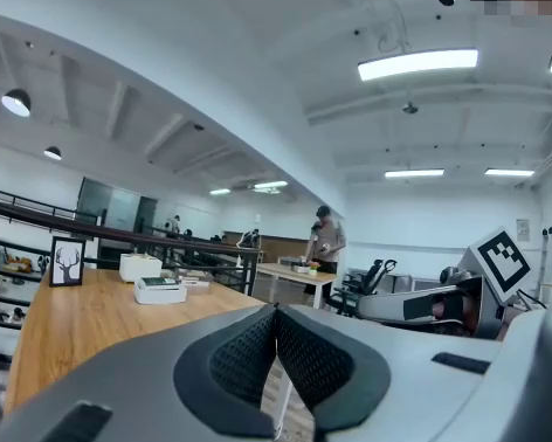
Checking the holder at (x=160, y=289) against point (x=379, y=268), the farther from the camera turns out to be point (x=379, y=268).
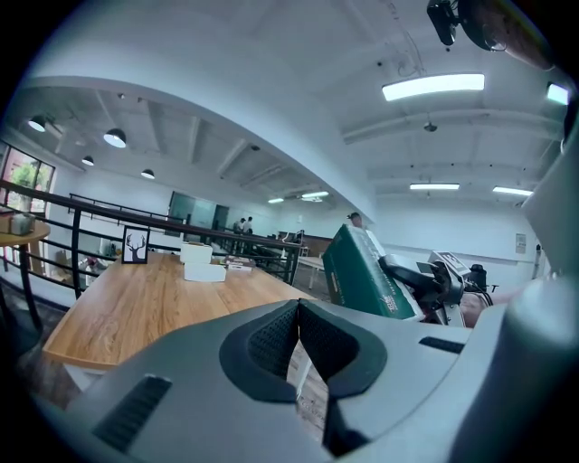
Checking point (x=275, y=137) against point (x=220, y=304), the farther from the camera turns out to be point (x=275, y=137).
